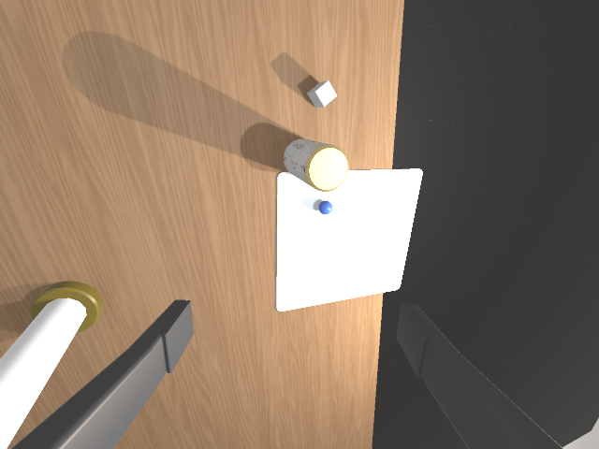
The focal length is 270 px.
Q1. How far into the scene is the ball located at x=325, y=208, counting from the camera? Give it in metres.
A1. Looks like 0.508 meters.

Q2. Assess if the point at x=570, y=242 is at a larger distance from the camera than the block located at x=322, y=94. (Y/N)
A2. Y.

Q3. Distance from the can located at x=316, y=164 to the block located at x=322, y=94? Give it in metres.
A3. I get 0.134 meters.

